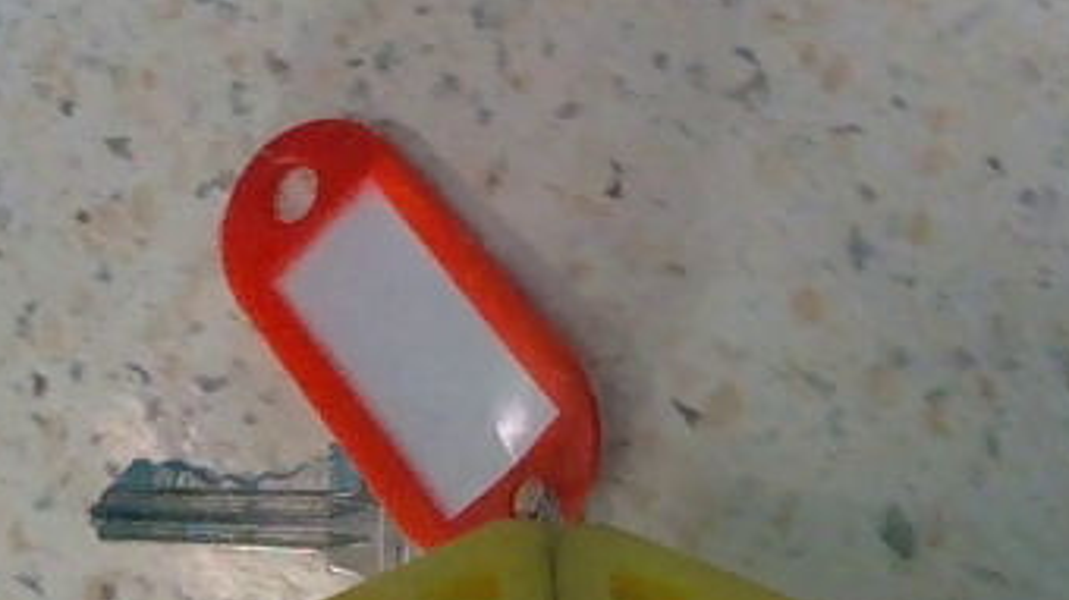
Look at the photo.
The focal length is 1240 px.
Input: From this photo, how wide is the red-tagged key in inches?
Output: around 0.9 in
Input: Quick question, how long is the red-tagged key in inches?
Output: around 1.7 in
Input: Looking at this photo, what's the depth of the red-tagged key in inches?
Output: around 4.5 in
